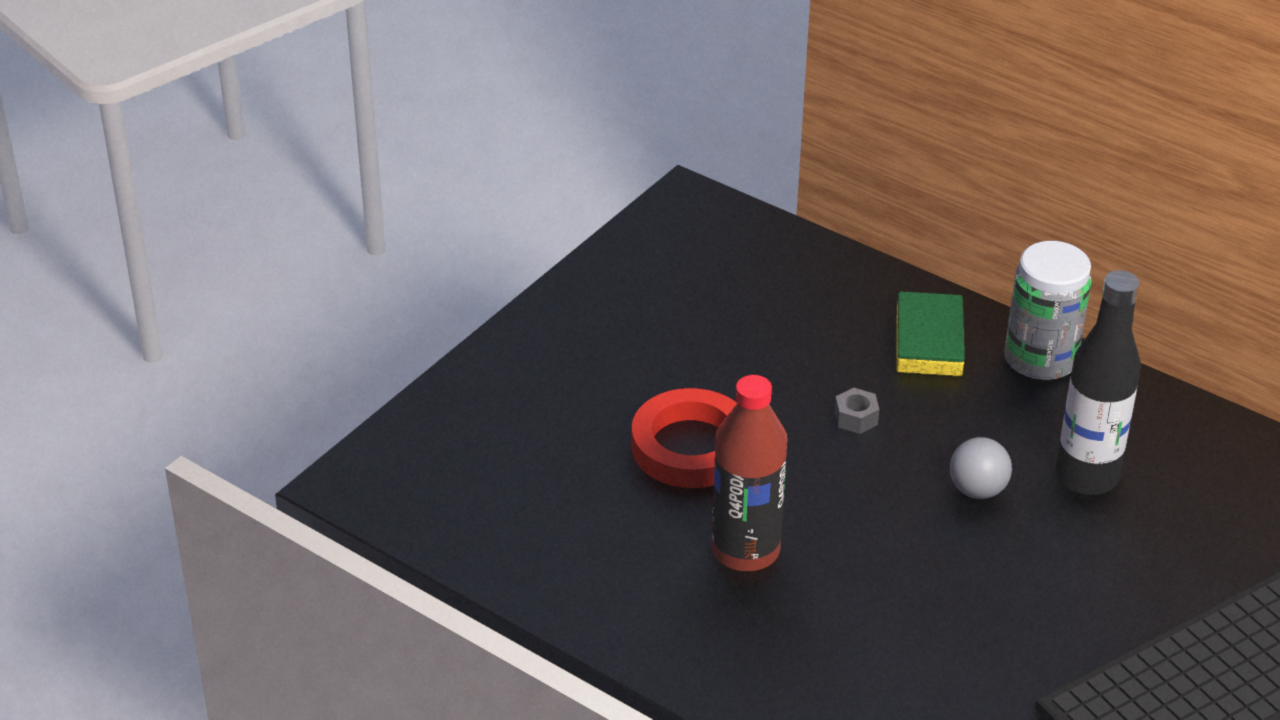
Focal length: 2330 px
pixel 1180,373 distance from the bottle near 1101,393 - 0.6 m
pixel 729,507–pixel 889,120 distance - 0.8 m
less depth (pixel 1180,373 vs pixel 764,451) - Pixel 764,451
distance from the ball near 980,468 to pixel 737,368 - 0.3 m
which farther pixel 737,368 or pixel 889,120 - Pixel 889,120
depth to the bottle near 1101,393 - 2.1 m
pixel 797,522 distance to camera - 2.1 m
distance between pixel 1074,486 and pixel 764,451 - 0.3 m
